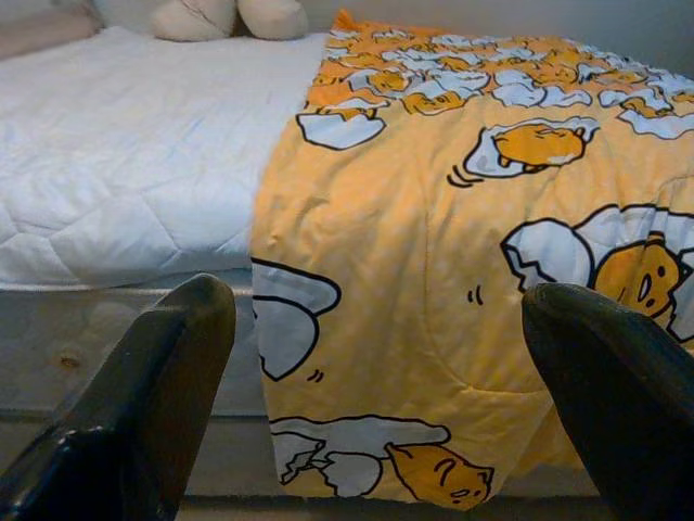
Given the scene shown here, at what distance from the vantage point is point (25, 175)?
22.18 inches

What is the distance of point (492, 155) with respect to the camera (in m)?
0.55

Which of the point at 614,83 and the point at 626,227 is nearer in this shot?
the point at 626,227

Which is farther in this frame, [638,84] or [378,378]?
[638,84]

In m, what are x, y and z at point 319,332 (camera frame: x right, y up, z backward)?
(-0.033, -0.087, -0.507)

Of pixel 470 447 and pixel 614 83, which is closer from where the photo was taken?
pixel 470 447

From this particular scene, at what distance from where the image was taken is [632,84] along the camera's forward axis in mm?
856

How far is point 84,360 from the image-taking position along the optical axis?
555 millimetres

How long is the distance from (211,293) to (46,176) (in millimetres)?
603

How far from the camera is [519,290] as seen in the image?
0.48 m

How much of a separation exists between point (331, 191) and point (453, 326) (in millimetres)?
209

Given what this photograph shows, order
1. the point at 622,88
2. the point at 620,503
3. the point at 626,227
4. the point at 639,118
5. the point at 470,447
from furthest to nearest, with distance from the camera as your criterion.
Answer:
the point at 622,88 → the point at 639,118 → the point at 470,447 → the point at 626,227 → the point at 620,503

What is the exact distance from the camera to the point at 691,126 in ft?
2.15

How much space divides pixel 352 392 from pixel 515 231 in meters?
0.27

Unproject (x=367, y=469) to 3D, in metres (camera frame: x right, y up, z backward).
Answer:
(0.027, -0.298, -0.615)

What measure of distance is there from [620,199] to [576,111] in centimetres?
28.7

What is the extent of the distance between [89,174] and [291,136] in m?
0.27

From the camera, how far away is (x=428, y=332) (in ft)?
1.65

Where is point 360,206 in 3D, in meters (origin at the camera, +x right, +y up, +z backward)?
(0.014, 0.057, -0.493)

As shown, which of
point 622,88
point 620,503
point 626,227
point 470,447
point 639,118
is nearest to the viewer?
point 620,503

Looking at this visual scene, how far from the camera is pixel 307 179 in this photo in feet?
1.74

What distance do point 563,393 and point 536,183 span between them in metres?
0.47

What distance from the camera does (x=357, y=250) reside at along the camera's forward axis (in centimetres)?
48.1
